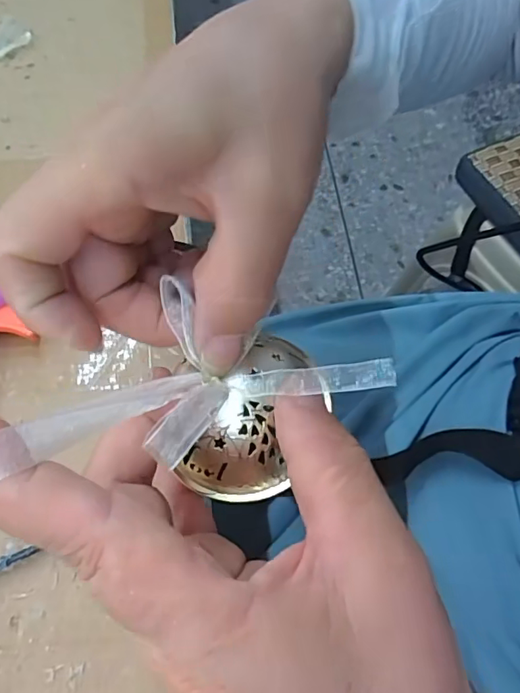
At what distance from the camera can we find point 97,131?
121mm

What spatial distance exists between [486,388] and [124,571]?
296 mm

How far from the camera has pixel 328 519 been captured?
0.438 ft

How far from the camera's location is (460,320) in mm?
411

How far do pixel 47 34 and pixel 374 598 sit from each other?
1.425 feet

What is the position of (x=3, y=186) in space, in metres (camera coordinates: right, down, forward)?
(-0.160, -0.100, 0.303)

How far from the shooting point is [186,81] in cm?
12.8

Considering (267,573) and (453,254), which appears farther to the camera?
(453,254)

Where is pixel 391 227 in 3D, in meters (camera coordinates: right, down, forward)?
(0.312, -0.292, 1.305)

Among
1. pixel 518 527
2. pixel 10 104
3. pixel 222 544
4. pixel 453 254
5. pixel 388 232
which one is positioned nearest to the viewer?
pixel 222 544

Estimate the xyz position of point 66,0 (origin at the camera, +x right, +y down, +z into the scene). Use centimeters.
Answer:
(-15.7, -28.0, 39.5)

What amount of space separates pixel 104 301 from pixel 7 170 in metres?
0.21

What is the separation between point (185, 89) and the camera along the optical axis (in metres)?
0.13

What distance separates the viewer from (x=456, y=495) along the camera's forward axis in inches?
12.33

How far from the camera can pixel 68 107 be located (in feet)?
1.11

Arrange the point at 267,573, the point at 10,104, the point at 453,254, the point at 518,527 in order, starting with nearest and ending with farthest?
the point at 267,573 < the point at 518,527 < the point at 10,104 < the point at 453,254

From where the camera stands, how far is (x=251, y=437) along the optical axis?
15.9 centimetres

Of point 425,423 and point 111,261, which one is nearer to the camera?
point 111,261

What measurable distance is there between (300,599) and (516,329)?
0.32 m

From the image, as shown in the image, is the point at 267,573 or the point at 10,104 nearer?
the point at 267,573

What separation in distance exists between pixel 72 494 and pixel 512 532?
262 mm

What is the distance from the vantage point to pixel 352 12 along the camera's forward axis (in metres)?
0.16

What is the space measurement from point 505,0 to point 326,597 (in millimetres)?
262
